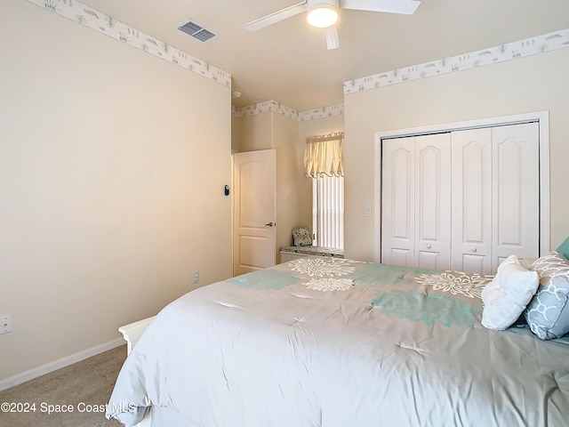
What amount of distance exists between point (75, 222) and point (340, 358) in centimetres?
218

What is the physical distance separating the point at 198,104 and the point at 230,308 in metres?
2.51

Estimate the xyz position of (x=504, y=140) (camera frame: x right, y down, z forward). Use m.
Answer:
(2.05, -0.68, 2.80)

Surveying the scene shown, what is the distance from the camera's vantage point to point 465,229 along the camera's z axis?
2.99 meters

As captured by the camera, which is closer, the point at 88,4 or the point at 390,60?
the point at 88,4

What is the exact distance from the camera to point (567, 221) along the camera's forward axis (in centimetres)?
255

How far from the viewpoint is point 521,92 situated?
2732 mm

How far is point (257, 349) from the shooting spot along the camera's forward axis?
3.55 feet

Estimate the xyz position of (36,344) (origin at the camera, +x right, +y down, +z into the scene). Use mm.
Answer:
(-1687, 890, 2039)

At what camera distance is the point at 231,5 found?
2.24 meters

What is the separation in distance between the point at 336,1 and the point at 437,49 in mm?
1548

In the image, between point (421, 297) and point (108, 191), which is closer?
point (421, 297)

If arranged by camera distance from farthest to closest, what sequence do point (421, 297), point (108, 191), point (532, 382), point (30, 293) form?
1. point (108, 191)
2. point (30, 293)
3. point (421, 297)
4. point (532, 382)

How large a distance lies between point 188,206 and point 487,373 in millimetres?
2793

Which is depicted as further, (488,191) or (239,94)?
(239,94)

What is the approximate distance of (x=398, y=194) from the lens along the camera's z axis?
3336 mm

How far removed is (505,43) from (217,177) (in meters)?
3.09

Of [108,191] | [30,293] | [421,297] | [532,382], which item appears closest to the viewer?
[532,382]

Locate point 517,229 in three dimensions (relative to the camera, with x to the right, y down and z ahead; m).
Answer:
(2.14, 0.15, 2.75)

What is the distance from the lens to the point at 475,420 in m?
0.74

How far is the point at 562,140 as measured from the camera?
2.57 m

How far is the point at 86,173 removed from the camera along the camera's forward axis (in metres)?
2.29

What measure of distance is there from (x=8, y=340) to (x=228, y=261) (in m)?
2.01
